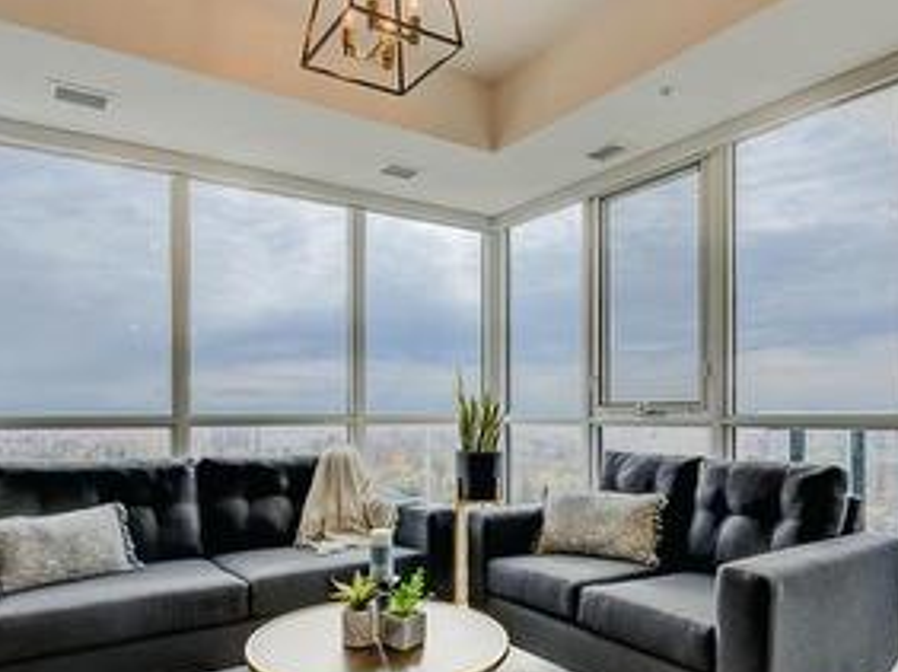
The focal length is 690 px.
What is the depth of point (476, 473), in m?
3.490
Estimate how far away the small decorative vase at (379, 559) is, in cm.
236.7
